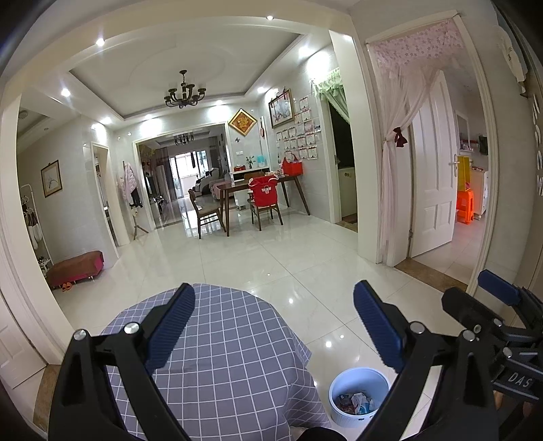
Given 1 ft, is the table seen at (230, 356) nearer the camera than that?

nope

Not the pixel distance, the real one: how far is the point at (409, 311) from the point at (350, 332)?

about 1.6 ft

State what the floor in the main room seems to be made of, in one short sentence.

The floor seems to be made of glossy, light-coloured tiles.

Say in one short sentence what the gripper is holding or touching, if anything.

The gripper doesn't appear to be holding anything.

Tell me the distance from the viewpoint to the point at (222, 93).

about 11.8 ft

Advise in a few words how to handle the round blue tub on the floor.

Keep it upright so nothing spills.

